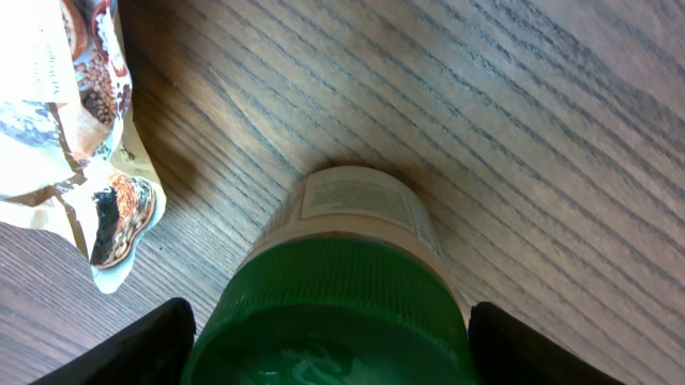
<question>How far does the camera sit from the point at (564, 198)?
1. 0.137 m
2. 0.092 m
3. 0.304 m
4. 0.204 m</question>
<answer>1. 0.137 m</answer>
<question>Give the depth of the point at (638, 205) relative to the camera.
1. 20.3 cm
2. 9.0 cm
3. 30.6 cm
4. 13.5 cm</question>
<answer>4. 13.5 cm</answer>
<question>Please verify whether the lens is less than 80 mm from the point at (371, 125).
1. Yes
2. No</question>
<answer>2. No</answer>
